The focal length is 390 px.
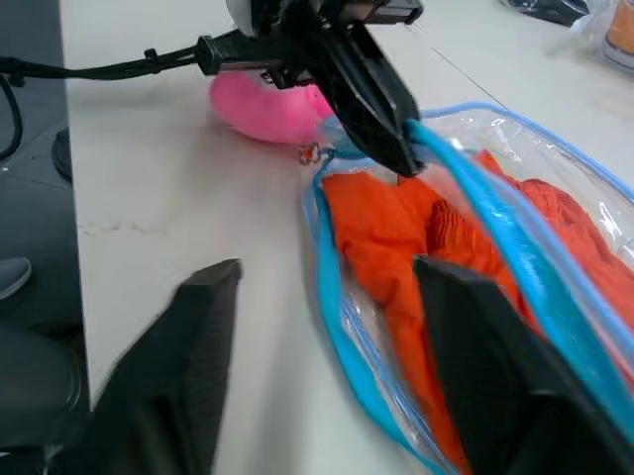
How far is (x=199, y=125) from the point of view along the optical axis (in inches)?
11.18

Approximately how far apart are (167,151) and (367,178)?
135mm

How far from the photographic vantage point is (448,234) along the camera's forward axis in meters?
0.223

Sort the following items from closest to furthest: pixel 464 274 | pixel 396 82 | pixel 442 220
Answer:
pixel 464 274, pixel 396 82, pixel 442 220

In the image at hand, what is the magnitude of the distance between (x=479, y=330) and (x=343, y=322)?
5.10 inches

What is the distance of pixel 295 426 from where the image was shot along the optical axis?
16.7 centimetres

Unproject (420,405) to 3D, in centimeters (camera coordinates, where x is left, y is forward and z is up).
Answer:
(-4.8, 17.2, -7.5)

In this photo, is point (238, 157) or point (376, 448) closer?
point (376, 448)

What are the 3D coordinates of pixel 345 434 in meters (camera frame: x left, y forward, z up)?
(-0.015, 0.167, -0.086)

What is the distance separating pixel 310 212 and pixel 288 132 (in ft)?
0.186

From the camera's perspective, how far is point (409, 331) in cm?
18.5

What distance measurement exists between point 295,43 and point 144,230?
0.423 feet

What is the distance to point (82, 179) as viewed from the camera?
23.8 cm

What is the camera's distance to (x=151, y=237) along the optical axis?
0.217 meters

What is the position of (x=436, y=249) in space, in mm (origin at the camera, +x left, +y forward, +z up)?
(-70, 219, -8)

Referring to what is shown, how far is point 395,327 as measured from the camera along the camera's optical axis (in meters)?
0.190

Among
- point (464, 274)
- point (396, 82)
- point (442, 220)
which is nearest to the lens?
point (464, 274)

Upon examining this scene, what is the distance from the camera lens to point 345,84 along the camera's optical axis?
15.7 centimetres

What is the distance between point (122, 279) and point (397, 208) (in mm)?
154

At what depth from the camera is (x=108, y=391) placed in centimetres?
6.1

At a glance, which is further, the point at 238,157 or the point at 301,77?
the point at 238,157

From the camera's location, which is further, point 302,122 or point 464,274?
point 302,122

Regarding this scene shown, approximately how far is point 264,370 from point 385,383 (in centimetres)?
5.6
